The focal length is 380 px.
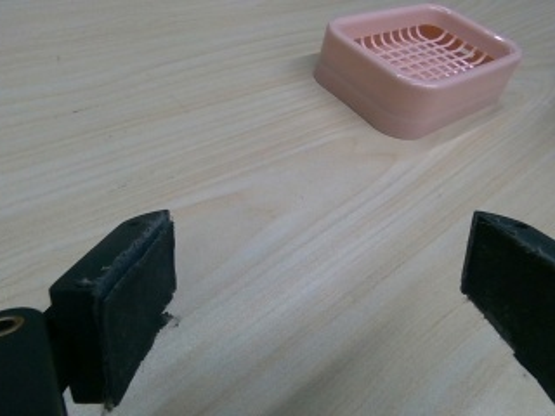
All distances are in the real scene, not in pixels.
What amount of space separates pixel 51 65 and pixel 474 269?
233mm

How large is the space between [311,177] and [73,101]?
0.420ft

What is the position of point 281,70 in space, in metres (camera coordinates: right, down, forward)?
(0.003, -0.090, 0.243)

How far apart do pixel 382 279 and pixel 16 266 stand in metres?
0.135

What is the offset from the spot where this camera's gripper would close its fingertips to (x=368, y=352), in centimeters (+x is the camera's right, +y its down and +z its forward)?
(1.9, 4.4, 1.7)

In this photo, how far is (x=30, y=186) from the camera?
155mm

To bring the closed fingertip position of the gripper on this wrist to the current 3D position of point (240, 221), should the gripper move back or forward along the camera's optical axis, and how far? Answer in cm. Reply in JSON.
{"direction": "forward", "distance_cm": 4.7}

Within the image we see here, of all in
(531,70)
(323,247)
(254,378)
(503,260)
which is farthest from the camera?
(531,70)

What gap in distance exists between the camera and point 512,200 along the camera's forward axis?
0.193m

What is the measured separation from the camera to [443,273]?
0.156 meters

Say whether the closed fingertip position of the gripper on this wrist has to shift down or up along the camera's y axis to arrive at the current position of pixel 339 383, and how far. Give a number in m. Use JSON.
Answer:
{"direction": "down", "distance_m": 0.051}

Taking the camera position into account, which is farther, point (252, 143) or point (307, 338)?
point (252, 143)

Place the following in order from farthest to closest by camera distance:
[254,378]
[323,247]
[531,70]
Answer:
[531,70], [323,247], [254,378]

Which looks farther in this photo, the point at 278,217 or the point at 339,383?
the point at 278,217

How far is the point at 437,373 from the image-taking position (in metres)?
0.128

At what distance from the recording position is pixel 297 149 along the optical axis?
7.65 inches

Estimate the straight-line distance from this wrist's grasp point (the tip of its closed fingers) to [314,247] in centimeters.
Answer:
4.5

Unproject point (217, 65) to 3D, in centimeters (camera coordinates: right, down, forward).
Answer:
(-3.7, -9.0, 23.6)

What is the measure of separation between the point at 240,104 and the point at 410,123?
0.095 m

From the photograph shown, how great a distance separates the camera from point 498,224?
8.2 centimetres

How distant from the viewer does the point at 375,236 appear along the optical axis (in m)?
0.164

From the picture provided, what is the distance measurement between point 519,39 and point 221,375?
39.7cm

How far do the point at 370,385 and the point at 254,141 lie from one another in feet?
0.408

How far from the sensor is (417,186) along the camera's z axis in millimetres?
189

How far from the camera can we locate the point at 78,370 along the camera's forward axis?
65mm

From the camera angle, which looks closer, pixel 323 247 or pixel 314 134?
pixel 323 247

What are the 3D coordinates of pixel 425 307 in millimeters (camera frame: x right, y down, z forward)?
(58, 39, 144)
